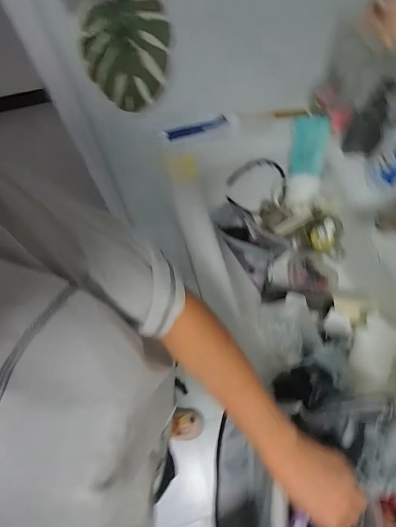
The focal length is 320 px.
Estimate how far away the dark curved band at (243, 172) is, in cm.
73.6
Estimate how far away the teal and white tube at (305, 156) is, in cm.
70.2
